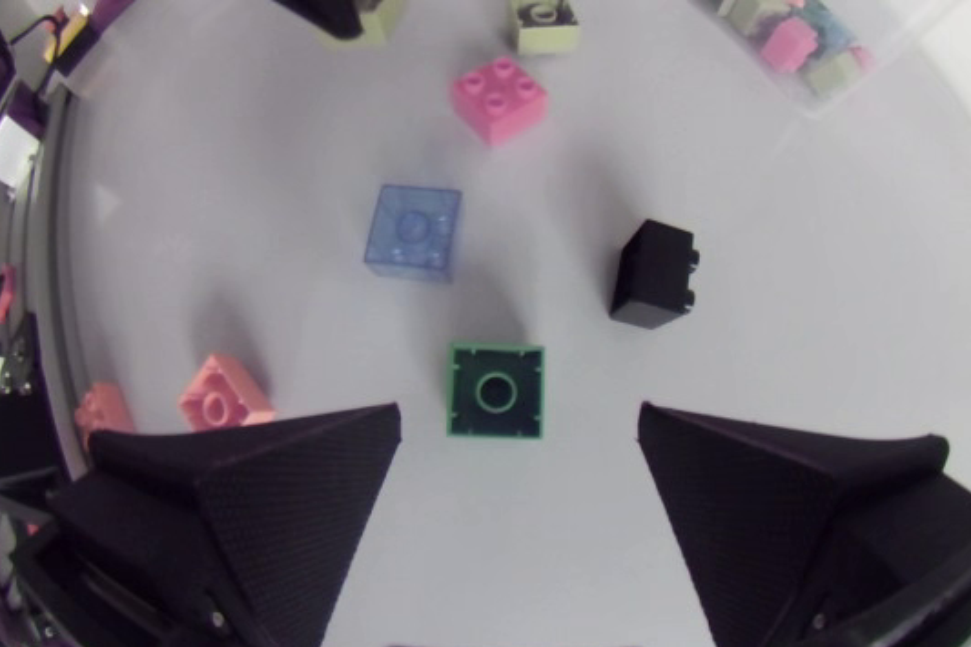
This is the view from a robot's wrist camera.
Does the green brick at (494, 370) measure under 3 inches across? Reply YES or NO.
YES
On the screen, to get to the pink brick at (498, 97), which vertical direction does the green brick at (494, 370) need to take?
up
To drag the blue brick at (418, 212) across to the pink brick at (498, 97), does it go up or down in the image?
up
